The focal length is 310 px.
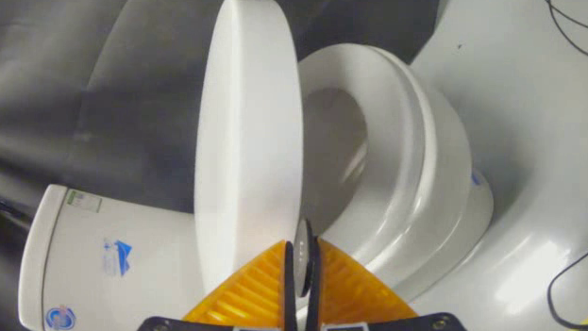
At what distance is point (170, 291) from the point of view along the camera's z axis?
438mm

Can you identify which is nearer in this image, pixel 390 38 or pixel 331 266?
pixel 331 266

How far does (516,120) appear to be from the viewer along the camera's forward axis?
1.798 ft

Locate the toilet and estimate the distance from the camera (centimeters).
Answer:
(387, 172), 26.4 centimeters

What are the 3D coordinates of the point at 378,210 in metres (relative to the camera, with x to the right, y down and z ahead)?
(0.073, 0.047, 0.264)

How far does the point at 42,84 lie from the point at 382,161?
774 mm

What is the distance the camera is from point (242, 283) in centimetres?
11.1

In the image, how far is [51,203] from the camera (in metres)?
0.436

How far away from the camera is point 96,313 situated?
0.331 m

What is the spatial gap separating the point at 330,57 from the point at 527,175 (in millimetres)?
491

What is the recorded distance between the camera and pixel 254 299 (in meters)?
0.101

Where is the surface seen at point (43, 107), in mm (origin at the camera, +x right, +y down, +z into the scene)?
(-639, -139, 585)

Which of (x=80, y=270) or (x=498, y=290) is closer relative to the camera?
(x=80, y=270)

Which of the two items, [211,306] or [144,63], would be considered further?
[144,63]

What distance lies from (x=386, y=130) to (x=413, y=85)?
0.186 ft

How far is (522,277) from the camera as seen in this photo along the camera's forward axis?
17.50 inches

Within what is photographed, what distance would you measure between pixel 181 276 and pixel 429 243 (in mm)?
396

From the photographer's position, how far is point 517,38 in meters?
0.559
